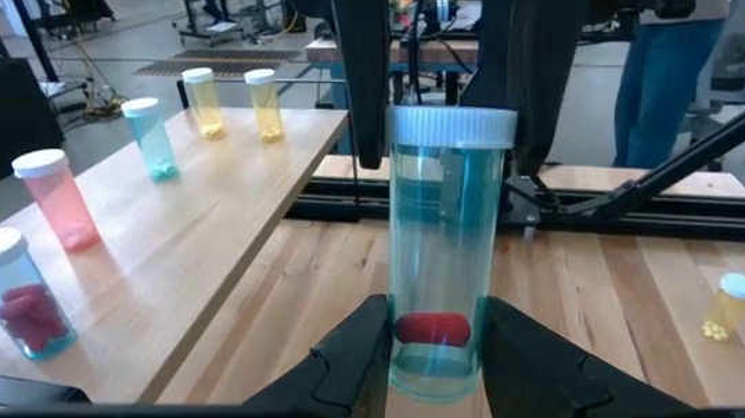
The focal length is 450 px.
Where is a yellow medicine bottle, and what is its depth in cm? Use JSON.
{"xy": [195, 76], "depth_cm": 41.6}
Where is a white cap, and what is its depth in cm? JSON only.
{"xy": [423, 126], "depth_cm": 8.6}
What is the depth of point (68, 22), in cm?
399.4
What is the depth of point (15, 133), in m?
2.688
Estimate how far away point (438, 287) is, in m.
0.093
